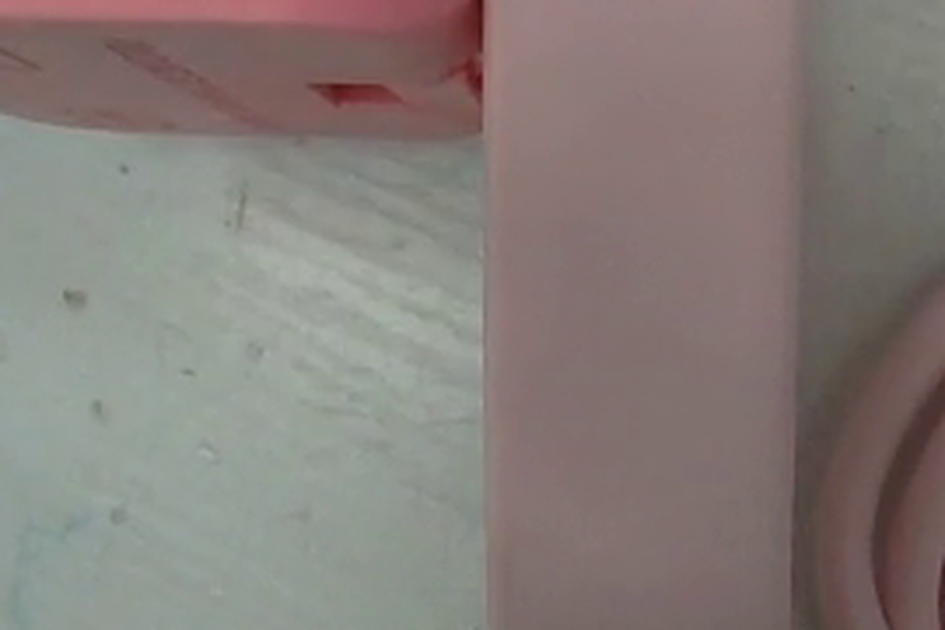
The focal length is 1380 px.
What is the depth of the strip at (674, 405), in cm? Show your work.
Actual size ≈ 2.6 cm
Edges: (488, 404), (792, 407)
Size in the image = √((792 - 488)² + (407 - 404)²) = 304 px
Distance = focal length · actual size / size in the image = 1380 · 2.6 / 304 = 11.8 cm
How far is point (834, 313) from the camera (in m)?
0.172
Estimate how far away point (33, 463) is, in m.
0.202
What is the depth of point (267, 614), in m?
0.200
